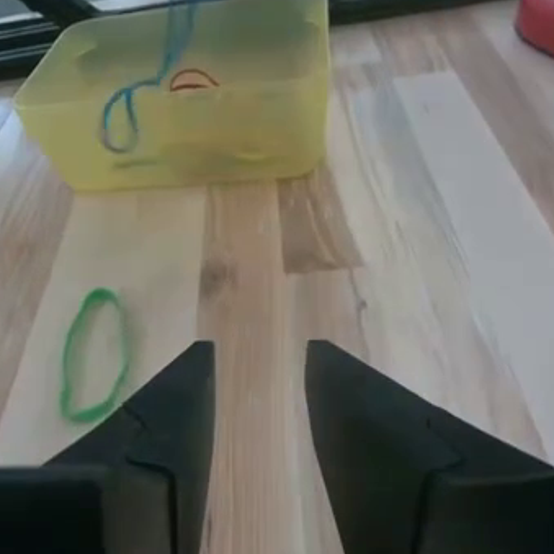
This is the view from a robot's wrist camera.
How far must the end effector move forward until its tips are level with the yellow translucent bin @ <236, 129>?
21.9 cm ahead.
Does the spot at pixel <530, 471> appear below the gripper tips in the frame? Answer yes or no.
Yes.
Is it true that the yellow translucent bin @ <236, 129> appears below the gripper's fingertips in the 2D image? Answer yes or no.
No.
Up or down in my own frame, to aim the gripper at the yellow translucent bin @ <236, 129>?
It's up in the gripper's frame.
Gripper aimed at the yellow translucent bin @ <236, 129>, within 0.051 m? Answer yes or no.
yes
